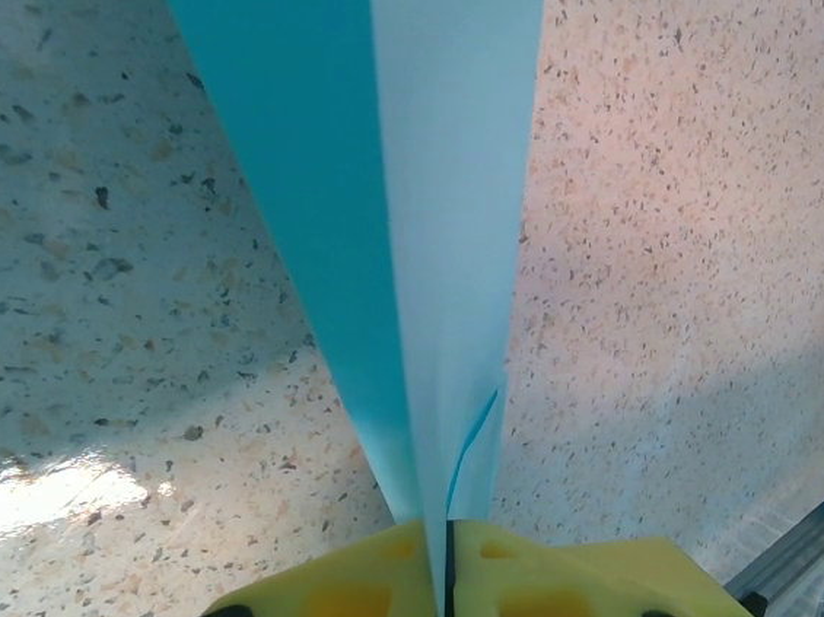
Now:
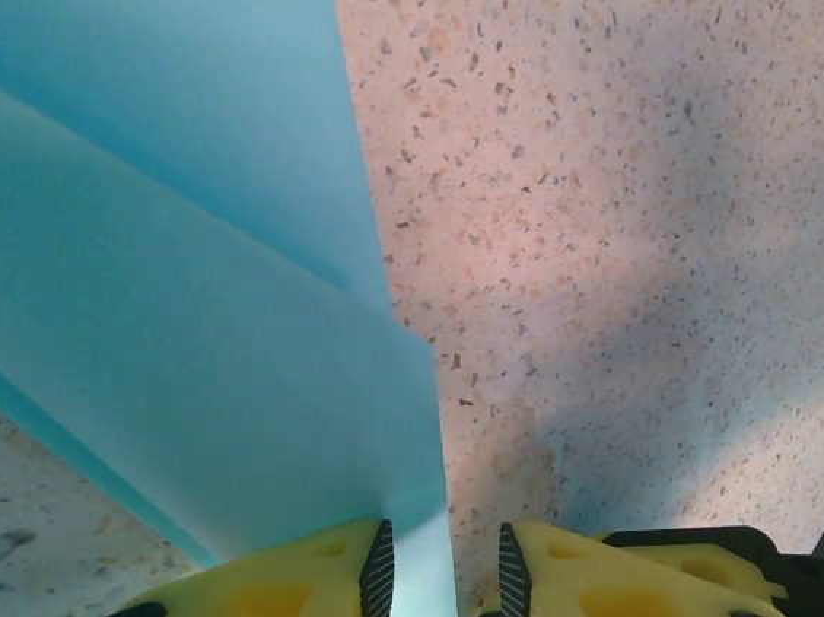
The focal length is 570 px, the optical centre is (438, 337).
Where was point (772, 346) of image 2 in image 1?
[735, 277]
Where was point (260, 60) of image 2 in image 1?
out of view
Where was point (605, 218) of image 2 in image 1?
[598, 117]
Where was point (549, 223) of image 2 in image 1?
[550, 110]
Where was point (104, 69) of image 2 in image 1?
out of view
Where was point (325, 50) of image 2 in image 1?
out of view
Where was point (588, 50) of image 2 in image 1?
out of view
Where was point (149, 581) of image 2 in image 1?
[209, 332]
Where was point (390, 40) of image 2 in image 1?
out of view
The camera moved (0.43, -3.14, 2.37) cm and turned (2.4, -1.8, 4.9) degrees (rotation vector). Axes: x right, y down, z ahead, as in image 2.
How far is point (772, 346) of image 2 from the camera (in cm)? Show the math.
Match in image 1: (735, 277)
Lens distortion: small
Corrected for the turn = (735, 277) rotated by (-2.4, 1.8, -4.9) degrees = (751, 274)
Disparity in y = 274 - 346 = -72 px
Pixels from centre = 274 - 337 = -63 px
Depth = (focal length * move down - pixels from centre * move ahead) / disparity = (570 * (-3.14) - (-63) * 2.37) / (-72) = (-1789.8 - (-149.31)) / (-72) = -1640.49 / (-72) = 22.8 cm
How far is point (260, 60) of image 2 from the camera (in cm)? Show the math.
Match in image 1: out of view, so can't triangulate
Estimated depth ~ 9.0 cm
